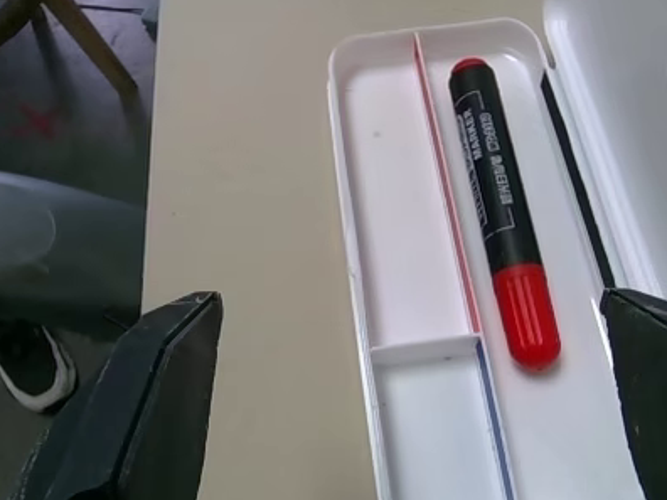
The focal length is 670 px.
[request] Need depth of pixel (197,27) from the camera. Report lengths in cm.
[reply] 30.3 centimetres
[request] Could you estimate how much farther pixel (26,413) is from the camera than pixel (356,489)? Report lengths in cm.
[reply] 79.3 centimetres
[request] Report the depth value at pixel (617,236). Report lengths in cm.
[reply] 21.6 centimetres
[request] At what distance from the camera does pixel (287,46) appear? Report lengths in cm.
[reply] 29.3 centimetres
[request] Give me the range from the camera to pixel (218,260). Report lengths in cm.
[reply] 24.5 centimetres
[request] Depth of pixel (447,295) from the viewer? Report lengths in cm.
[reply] 22.5 centimetres
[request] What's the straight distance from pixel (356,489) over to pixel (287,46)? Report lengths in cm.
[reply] 18.8 centimetres
